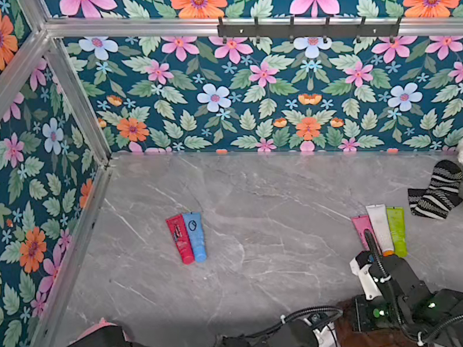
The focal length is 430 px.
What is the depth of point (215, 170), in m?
1.184
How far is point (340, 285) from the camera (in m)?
0.970
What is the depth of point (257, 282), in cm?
97.2
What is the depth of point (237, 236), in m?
1.049
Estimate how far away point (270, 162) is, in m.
1.208
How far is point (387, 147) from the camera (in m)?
1.250
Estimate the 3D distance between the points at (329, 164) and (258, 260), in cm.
36.9
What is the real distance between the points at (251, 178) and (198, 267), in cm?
29.7
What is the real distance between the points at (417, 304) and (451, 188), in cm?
52.8
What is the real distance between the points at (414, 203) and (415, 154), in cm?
21.0
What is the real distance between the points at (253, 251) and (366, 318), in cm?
34.7
